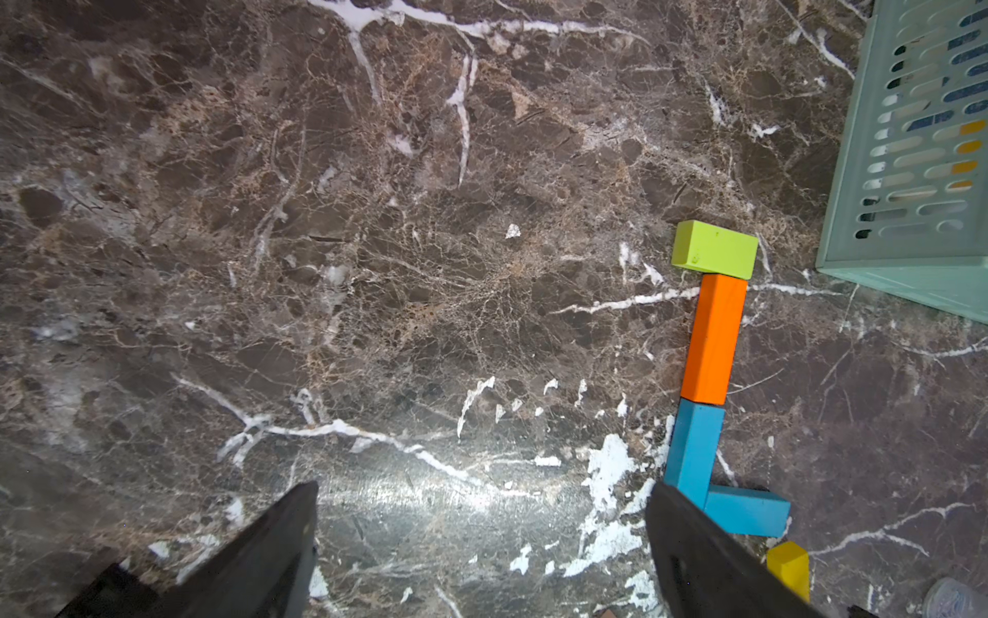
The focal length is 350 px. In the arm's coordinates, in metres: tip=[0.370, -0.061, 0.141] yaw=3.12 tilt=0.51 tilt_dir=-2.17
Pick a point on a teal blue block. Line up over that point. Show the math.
Teal blue block: pixel (698, 419)
Spot straight below the gripper: (424, 384)
Error right in the image ≈ 0.200 m
Error up in the image ≈ -0.034 m
Image right, in the arm's axes = (cos(yaw), sin(yaw)) = (cos(3.12), sin(3.12)) = (-1.000, 0.022)
Image up, in the arm's axes = (-sin(yaw), cos(yaw)) = (-0.022, -1.000)
Move = error right · image right + error up · image up = 0.200 · (-1.000, 0.022) + (-0.034) · (-0.022, -1.000) = (-0.199, 0.038) m
New position = tip + move = (0.370, -0.061) + (-0.199, 0.038) = (0.171, -0.023) m
Length of the move = √((-0.199)² + 0.038²) = 0.203 m
Lined up to begin with (within 0.02 m)? 0.203 ≥ 0.02, so no
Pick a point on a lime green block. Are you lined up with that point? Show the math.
Lime green block: pixel (708, 250)
Spot straight below the gripper: (424, 384)
Error right in the image ≈ 0.199 m
Error up in the image ≈ 0.082 m
Image right, in the arm's axes = (cos(yaw), sin(yaw)) = (cos(3.12), sin(3.12)) = (-1.000, 0.022)
Image up, in the arm's axes = (-sin(yaw), cos(yaw)) = (-0.022, -1.000)
Move = error right · image right + error up · image up = 0.199 · (-1.000, 0.022) + 0.082 · (-0.022, -1.000) = (-0.201, -0.078) m
New position = tip + move = (0.370, -0.061) + (-0.201, -0.078) = (0.169, -0.139) m
Length of the move = √((-0.201)² + (-0.078)²) = 0.216 m
Lined up (within 0.02 m)? 0.216 ≥ 0.02, so no
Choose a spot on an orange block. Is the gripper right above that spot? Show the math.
Orange block: pixel (722, 290)
Spot straight below the gripper: (424, 384)
Error right in the image ≈ 0.214 m
Error up in the image ≈ 0.056 m
Image right, in the arm's axes = (cos(yaw), sin(yaw)) = (cos(3.12), sin(3.12)) = (-1.000, 0.022)
Image up, in the arm's axes = (-sin(yaw), cos(yaw)) = (-0.022, -1.000)
Move = error right · image right + error up · image up = 0.214 · (-1.000, 0.022) + 0.056 · (-0.022, -1.000) = (-0.215, -0.051) m
New position = tip + move = (0.370, -0.061) + (-0.215, -0.051) = (0.155, -0.112) m
Length of the move = √((-0.215)² + (-0.051)²) = 0.221 m
Lined up (within 0.02 m)? 0.221 ≥ 0.02, so no
